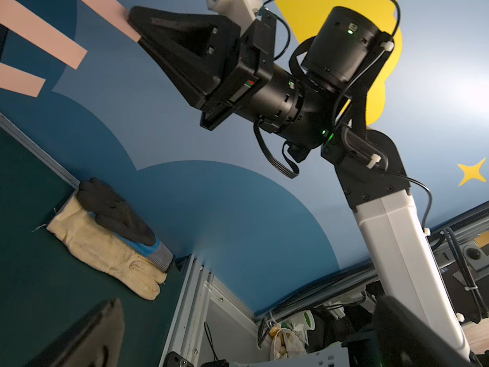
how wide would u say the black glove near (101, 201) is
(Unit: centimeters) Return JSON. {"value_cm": 7.0}
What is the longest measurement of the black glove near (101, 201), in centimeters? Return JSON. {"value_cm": 15.9}
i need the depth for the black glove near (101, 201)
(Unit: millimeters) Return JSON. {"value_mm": 518}
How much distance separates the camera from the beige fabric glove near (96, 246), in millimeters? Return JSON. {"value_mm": 482}
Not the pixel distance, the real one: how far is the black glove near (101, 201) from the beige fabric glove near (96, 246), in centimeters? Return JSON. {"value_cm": 8.1}
